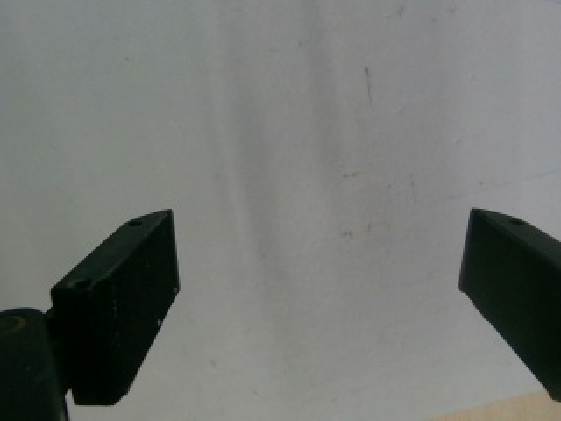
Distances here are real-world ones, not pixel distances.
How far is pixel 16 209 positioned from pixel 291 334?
13.7 centimetres

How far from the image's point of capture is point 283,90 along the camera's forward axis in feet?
0.53

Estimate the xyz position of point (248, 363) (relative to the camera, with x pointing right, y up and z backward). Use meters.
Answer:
(-0.016, -0.077, -0.191)

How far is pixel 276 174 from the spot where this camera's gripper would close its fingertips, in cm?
6.3

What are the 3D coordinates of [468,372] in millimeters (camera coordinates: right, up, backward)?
(101, -87, -202)

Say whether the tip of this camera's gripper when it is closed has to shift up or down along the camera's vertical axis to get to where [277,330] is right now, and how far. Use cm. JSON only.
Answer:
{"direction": "down", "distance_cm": 5.3}

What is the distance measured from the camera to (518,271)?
80 millimetres

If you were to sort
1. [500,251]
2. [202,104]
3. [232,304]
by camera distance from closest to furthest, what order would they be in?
[500,251] < [202,104] < [232,304]

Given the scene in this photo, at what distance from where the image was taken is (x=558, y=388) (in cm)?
7.0

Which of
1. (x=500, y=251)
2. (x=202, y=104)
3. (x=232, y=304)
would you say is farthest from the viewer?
(x=232, y=304)

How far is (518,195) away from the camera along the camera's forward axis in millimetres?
181

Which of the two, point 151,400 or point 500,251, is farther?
point 151,400

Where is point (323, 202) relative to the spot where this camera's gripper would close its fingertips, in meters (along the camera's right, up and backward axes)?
(0.009, 0.010, -0.062)

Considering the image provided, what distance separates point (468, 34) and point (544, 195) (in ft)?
0.28

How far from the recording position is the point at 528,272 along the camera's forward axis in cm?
7.7

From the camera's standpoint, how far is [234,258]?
0.18 meters

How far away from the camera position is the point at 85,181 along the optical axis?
165 mm

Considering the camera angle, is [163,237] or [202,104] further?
[202,104]

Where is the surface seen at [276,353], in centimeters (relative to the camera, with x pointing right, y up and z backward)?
(-0.2, -7.2, -19.1)

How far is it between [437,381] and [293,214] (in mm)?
122

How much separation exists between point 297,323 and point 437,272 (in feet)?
0.24

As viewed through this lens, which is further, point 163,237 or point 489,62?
point 489,62

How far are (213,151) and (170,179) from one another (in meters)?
0.02

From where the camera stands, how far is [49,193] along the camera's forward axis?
165mm

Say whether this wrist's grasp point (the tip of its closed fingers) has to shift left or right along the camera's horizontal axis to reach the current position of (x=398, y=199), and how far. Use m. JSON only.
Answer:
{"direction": "right", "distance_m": 0.045}

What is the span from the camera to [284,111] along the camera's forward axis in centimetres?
16.4

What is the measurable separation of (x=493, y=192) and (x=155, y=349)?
18.0 cm
